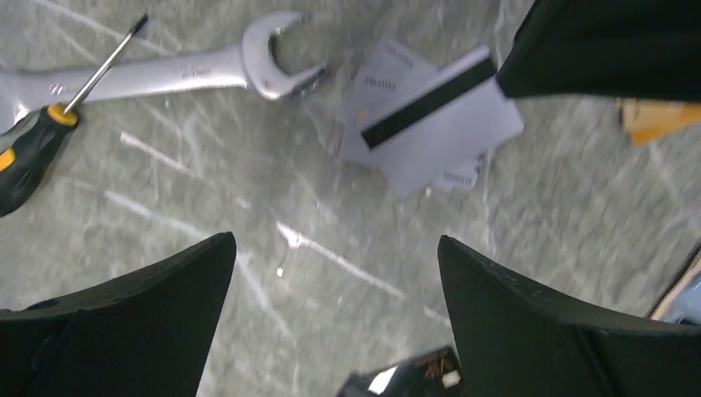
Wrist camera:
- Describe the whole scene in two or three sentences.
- A camera looks down past dark gripper fingers at a grey, marbled surface with white streaks. A silver wrench and a black and yellow screwdriver lie at the upper left, and a few pale cards, one with a black stripe, are stacked near the top centre. Other partly visible items sit around the edges, including something yellow-orange at the right and a dark, shiny object at the bottom.
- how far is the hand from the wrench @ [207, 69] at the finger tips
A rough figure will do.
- 13 centimeters
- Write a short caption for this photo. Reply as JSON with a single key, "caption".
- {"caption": "A gripper above a grey marbled surface with a wrench, a screwdriver and some cards"}
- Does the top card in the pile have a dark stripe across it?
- Yes, a black stripe runs across the top card.
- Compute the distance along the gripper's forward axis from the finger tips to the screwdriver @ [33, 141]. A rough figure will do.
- 8 centimeters
